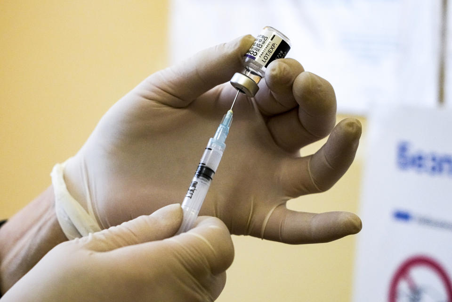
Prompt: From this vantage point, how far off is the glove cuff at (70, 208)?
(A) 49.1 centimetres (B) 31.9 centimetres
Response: B

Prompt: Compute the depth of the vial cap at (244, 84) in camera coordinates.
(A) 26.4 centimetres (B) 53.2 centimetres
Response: A

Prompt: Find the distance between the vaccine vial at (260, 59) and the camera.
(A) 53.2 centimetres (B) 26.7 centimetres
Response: B

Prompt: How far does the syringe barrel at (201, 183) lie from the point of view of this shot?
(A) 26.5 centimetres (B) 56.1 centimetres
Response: A

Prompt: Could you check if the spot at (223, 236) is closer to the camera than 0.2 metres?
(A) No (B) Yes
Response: A

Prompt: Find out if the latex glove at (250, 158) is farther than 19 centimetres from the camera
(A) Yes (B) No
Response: A

